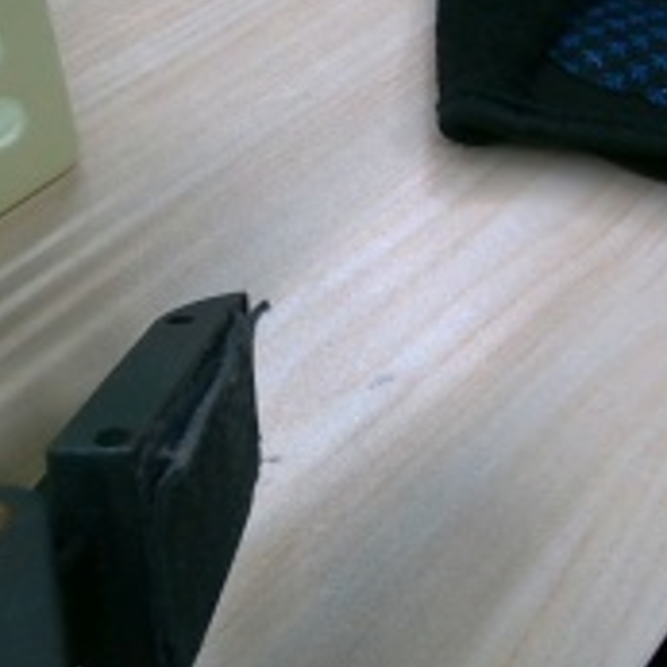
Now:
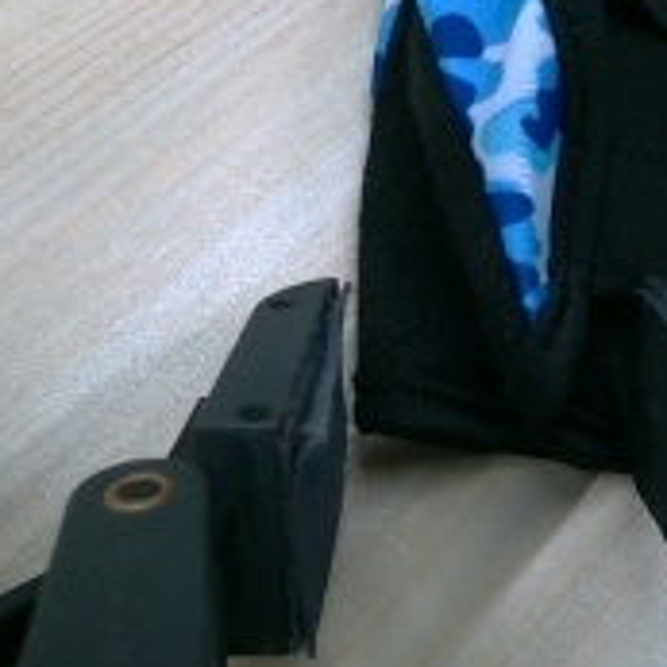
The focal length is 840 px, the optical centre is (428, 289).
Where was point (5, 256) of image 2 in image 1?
[180, 66]
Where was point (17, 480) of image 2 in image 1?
[190, 183]
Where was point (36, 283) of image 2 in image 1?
[200, 81]
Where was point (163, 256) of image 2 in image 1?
[281, 70]
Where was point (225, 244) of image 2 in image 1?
[321, 65]
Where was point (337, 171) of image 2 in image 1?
[396, 28]
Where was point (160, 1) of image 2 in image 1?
out of view
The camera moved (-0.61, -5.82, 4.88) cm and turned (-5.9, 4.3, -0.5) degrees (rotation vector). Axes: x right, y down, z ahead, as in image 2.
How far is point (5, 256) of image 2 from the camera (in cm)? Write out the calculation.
Match in image 1: (180, 66)
Lens distortion: small
With the camera's turn undone = (180, 66) rotated by (5.9, -4.3, 0.5) degrees = (102, -39)
Parallax in y = -39 - 256 = -295 px
Pixels from centre = -39 - 289 = -328 px
Depth = (focal length * move down - pixels from centre * move ahead) / parallax = (840 * (-5.82) - (-328) * 4.88) / (-295) = (-4888.8 - (-1600.64)) / (-295) = -3288.16 / (-295) = 11.1 cm
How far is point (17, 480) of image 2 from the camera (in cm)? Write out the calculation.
Match in image 1: (190, 183)
Lens distortion: small
With the camera's turn undone = (190, 183) rotated by (5.9, -4.3, 0.5) degrees = (116, 87)
Parallax in y = 87 - 480 = -393 px
Pixels from centre = 87 - 289 = -202 px
Depth = (focal length * move down - pixels from centre * move ahead) / parallax = (840 * (-5.82) - (-202) * 4.88) / (-393) = (-4888.8 - (-985.76)) / (-393) = -3903.04 / (-393) = 9.9 cm
